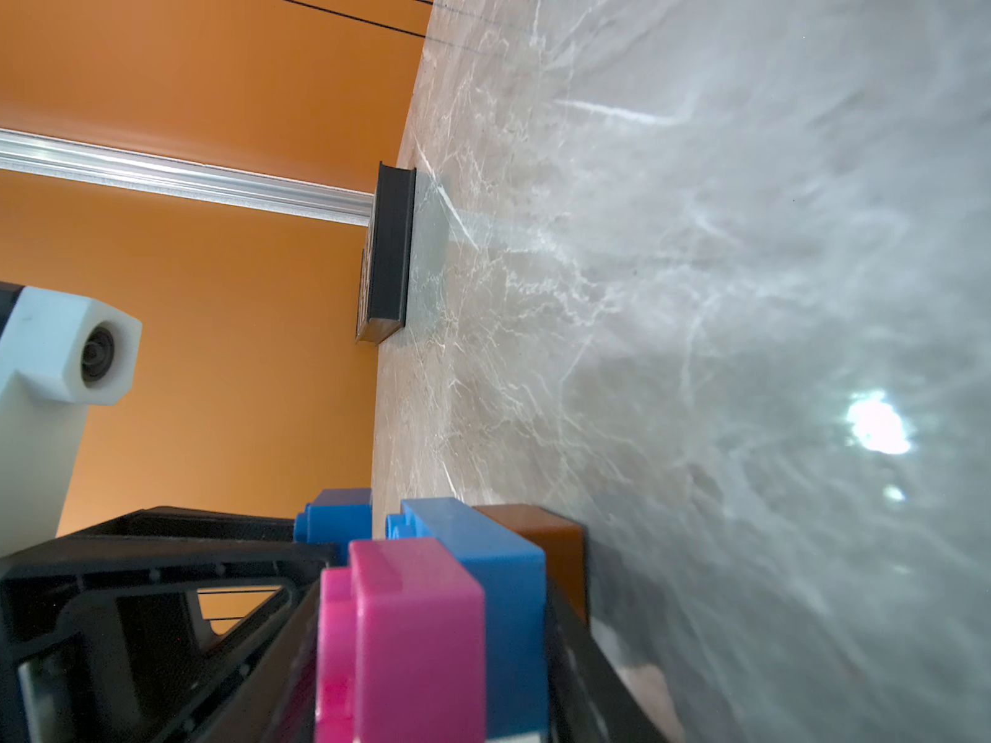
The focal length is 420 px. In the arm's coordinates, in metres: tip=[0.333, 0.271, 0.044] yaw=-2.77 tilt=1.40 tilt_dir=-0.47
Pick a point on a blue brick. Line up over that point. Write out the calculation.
Blue brick: at (335, 519)
Spot straight below the gripper: (588, 596)
Gap right in the image ≈ -0.046 m
Gap up in the image ≈ 0.018 m
Image right, in the arm's axes = (cos(yaw), sin(yaw)) = (cos(-2.77), sin(-2.77)) = (-0.932, -0.363)
Image up, in the arm's axes = (-sin(yaw), cos(yaw)) = (0.363, -0.932)
Move = gap right * image right + gap up * image up = -0.046 * (-0.932, -0.363) + 0.018 * (0.363, -0.932) = (0.049, 0.000) m
New position = tip + move = (0.333, 0.271) + (0.049, 0.000) = (0.382, 0.271) m
Distance to move = sqrt(0.049^2 + 0.000^2) = 0.049 m
Lined up to begin with (within 0.02 m)? 0.049 >= 0.02, so no
